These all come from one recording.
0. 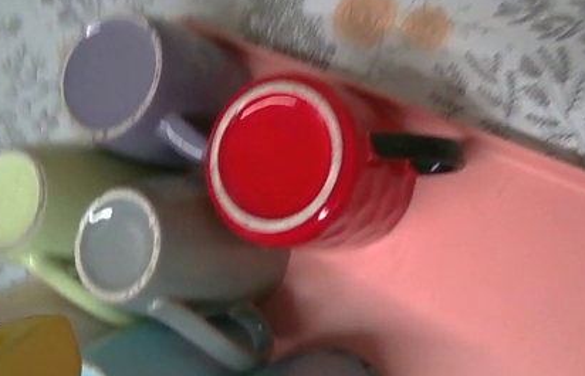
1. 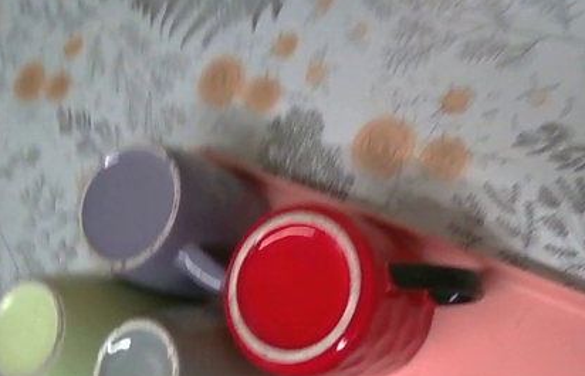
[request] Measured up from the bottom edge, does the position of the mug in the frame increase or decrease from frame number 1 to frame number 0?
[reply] increase
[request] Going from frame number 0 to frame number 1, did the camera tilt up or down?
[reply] up
